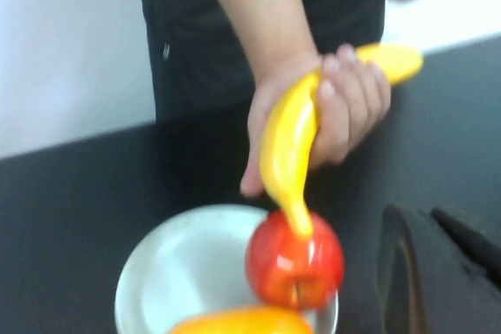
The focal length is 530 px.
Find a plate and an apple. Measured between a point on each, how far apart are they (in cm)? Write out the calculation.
Plate: at (183, 273), depth ~ 48.5 cm
Apple: at (294, 272), depth ~ 41.2 cm
Gap in the image plane ~ 9.3 cm
Depth gap = 48.5 - 41.2 = 7.3 cm
Distance = sqrt(gap in the image plane**2 + depth gap**2) = sqrt(9.3**2 + 7.3**2) = 11.8 cm
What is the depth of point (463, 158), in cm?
59.5
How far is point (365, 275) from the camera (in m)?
0.476
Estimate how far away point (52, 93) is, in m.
0.905
